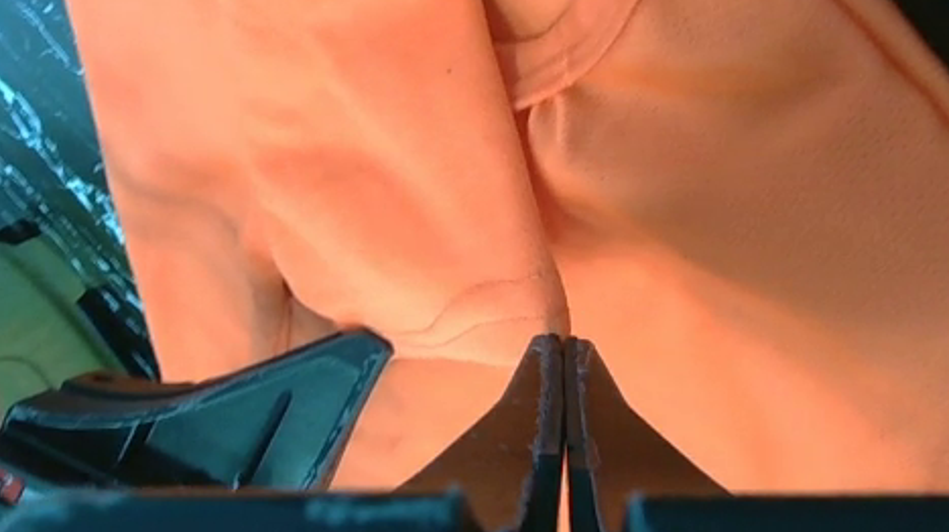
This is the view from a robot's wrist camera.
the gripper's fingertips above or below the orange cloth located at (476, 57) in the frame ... below
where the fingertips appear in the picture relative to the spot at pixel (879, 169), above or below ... below
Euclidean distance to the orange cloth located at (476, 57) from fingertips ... 0.060 m
